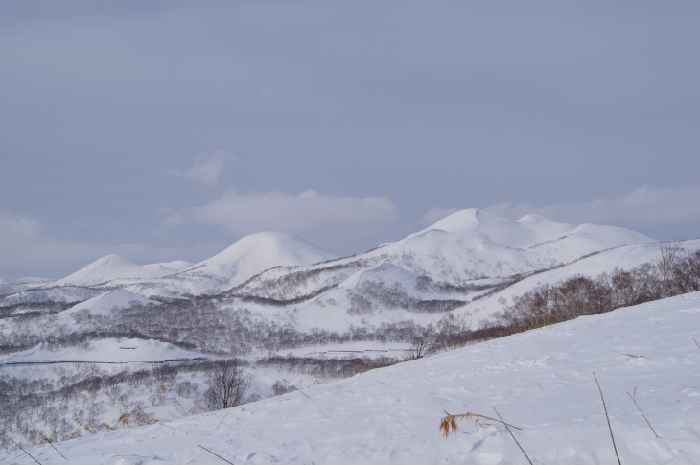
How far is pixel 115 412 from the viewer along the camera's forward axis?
56375mm

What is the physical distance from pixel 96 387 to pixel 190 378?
41.6 ft

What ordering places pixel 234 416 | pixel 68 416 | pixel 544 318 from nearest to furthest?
1. pixel 234 416
2. pixel 544 318
3. pixel 68 416

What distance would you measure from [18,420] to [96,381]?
21.4m

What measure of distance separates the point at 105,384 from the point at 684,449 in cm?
7784

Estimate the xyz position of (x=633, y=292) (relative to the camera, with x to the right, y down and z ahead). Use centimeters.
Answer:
(2775, 592, 4778)

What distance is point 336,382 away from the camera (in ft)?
32.8

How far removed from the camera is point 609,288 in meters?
51.5

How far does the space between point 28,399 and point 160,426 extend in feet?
259

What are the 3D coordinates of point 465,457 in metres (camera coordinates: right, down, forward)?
(0.93, 1.82, 3.94)

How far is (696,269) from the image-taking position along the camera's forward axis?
140 ft

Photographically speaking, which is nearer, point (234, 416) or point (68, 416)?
point (234, 416)

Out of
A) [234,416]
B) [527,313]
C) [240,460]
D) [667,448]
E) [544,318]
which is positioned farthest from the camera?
[527,313]

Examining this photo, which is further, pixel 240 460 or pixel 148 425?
pixel 148 425

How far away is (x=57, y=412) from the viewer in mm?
57844

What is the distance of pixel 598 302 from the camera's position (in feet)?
108

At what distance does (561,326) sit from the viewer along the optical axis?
39.2 feet

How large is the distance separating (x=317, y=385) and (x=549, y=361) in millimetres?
4459

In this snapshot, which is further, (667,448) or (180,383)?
(180,383)

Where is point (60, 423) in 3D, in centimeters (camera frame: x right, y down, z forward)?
(-3213, 2121, 5422)

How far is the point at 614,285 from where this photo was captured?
6431cm

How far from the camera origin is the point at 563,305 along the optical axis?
108 ft

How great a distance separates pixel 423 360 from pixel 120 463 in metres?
7.40
